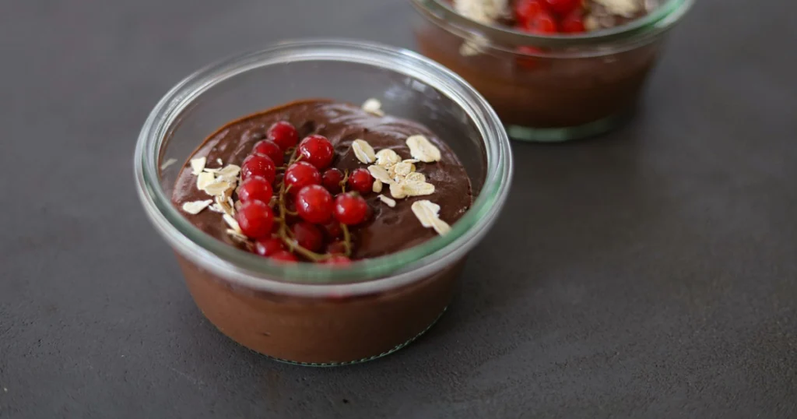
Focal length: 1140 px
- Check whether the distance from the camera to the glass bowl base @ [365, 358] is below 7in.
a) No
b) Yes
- a
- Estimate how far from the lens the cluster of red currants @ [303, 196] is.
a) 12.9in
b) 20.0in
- a
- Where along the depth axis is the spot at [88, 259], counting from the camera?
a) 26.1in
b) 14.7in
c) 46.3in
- b
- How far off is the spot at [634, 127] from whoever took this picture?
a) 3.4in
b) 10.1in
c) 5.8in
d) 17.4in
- d
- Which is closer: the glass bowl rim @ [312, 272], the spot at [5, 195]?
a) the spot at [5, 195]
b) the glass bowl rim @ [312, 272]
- b
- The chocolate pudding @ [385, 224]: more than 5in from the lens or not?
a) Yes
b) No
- a
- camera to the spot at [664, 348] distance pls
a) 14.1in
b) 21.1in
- a
